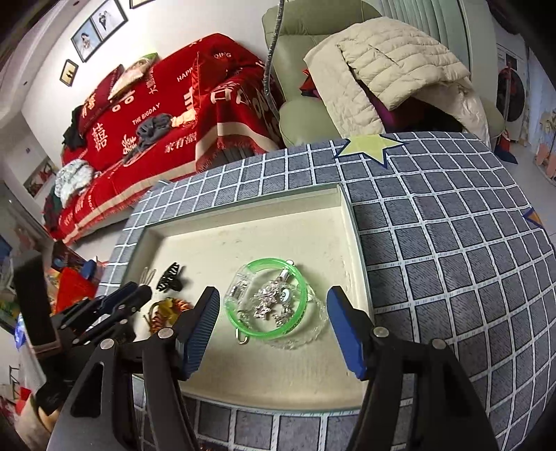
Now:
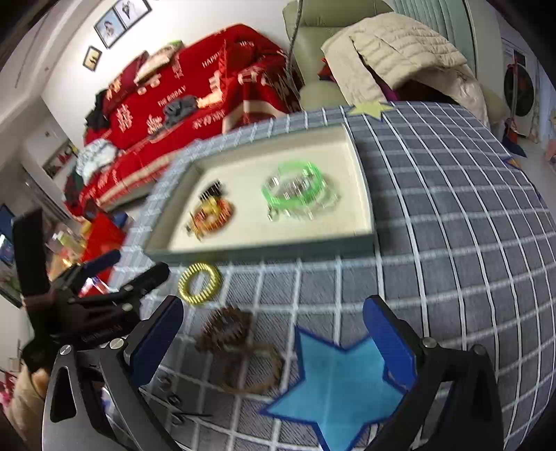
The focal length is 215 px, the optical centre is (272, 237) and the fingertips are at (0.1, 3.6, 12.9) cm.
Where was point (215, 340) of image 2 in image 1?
out of view
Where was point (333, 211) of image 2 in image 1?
[321, 339]
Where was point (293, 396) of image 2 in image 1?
out of view
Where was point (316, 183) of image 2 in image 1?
[299, 299]
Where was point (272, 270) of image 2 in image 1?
[245, 410]
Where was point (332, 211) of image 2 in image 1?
[320, 339]
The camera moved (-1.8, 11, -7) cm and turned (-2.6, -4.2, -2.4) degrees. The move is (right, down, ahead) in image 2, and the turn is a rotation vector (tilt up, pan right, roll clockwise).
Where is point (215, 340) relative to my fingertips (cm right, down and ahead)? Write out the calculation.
Match in image 1: out of view, so can't triangulate
Depth by eye ≈ 18.6 cm
Right of the camera ≈ -5.6 cm
Down from the camera ≈ 10.1 cm
Offset = (right, down, depth) - fingertips = (-5.6, 10.1, 18.6) - (0.1, 3.6, 12.9) = (-5.7, 6.5, 5.7) cm
Would closing now pinch that exact spot? no
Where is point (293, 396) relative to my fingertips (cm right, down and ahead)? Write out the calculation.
Match in image 1: out of view, so can't triangulate
Depth by eye ≈ 14.0 cm
Right of the camera ≈ 1.8 cm
Down from the camera ≈ 13.1 cm
Offset = (right, down, depth) - fingertips = (1.8, 13.1, 14.0) - (0.1, 3.6, 12.9) = (1.7, 9.5, 1.1) cm
Would closing now pinch that exact spot? no
